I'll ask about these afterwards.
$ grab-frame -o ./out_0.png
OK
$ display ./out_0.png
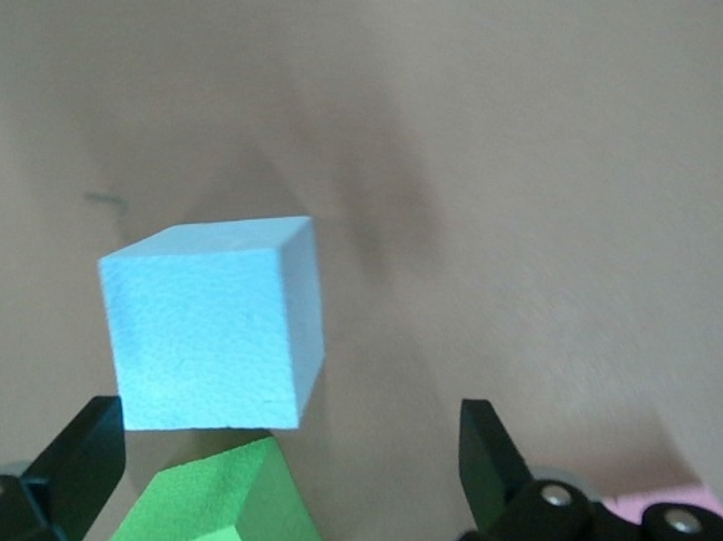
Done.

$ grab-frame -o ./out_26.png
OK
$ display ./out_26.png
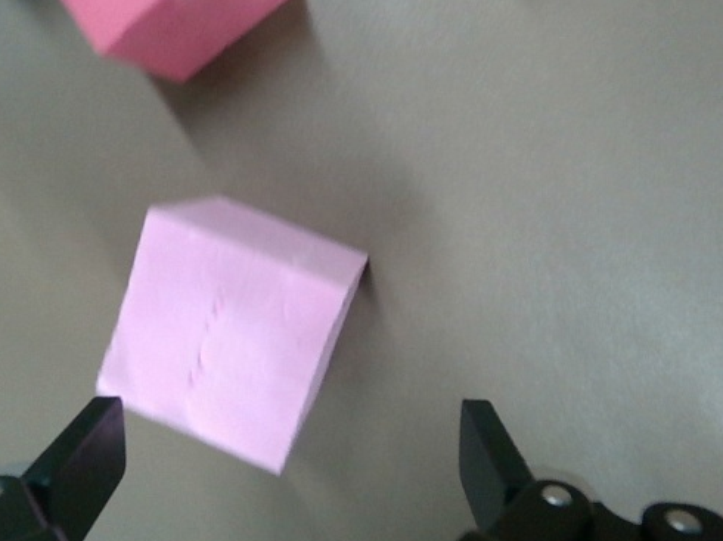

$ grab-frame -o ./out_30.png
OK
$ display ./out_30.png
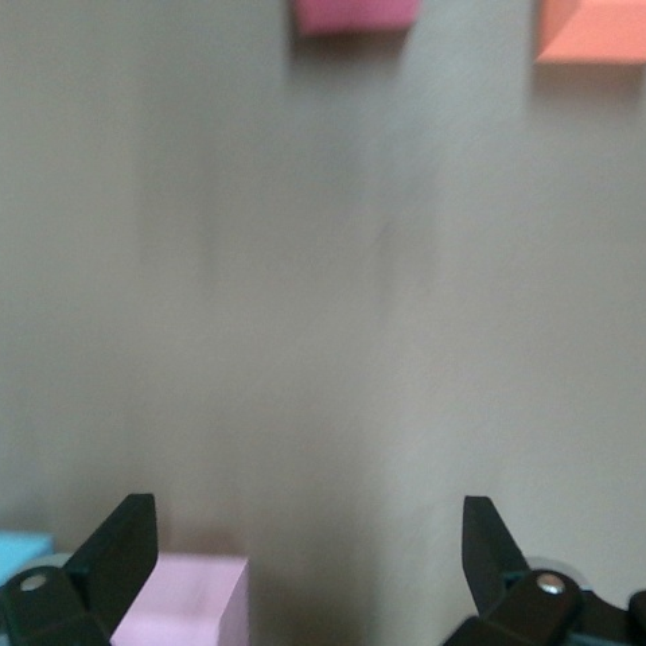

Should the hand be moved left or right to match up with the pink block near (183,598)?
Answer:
Left
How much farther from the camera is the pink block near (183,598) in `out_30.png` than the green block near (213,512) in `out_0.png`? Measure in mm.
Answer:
63 mm
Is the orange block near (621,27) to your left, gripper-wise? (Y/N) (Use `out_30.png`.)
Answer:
N
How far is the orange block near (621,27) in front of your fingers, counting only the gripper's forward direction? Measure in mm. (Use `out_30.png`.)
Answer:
98 mm
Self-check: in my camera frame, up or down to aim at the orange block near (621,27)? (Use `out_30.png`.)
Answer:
Up
